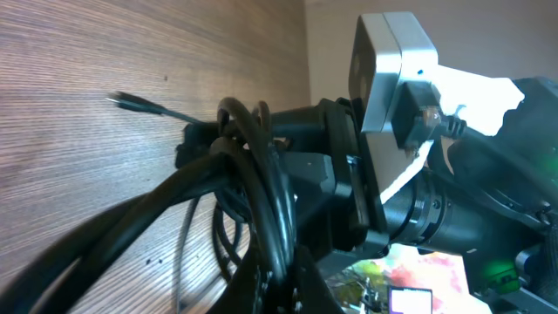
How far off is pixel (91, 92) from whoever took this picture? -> 27.7 centimetres
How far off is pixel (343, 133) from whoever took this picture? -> 15.8 centimetres
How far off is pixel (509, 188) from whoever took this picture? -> 15.1 centimetres
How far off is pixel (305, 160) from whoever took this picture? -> 14.0 centimetres
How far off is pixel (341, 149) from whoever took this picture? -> 15.0 centimetres
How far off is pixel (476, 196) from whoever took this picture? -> 16.2 centimetres
